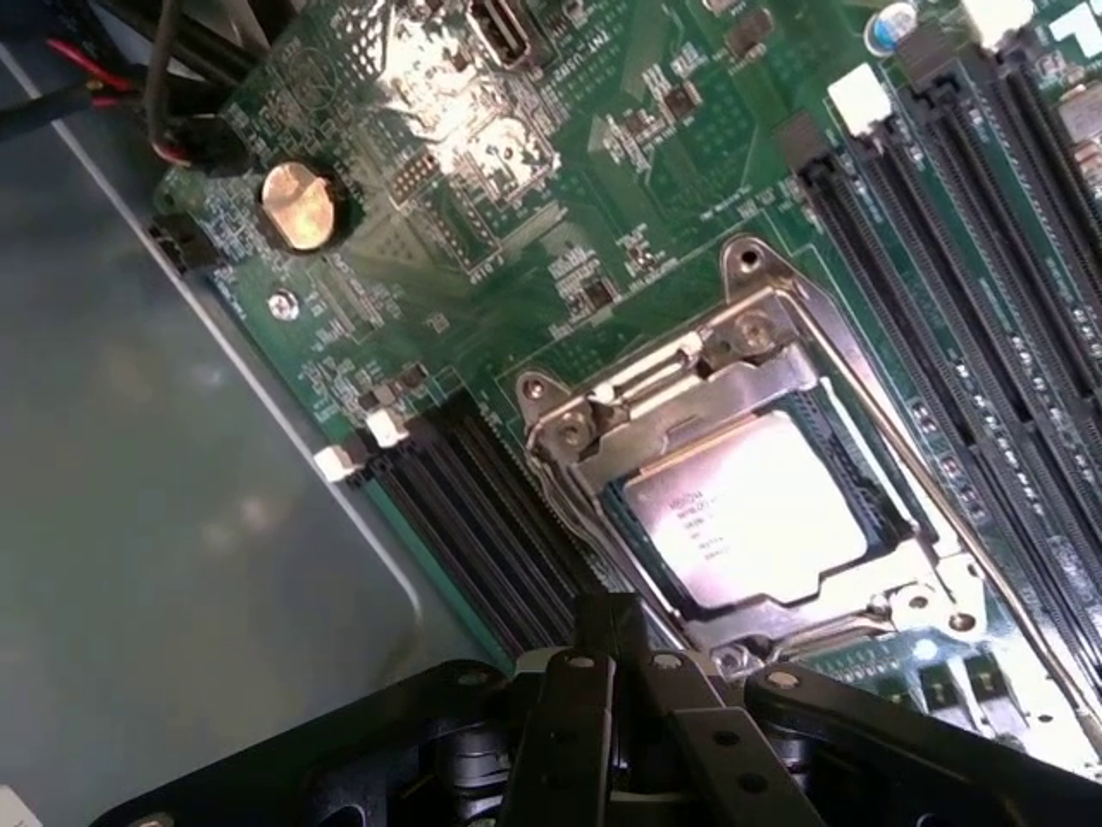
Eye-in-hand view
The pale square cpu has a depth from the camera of 14.8 centimeters.
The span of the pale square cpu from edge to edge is 4.2 centimeters.
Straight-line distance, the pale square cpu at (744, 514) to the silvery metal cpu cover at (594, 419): 3.9 centimeters.
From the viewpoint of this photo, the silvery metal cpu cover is 15.4 centimeters away.
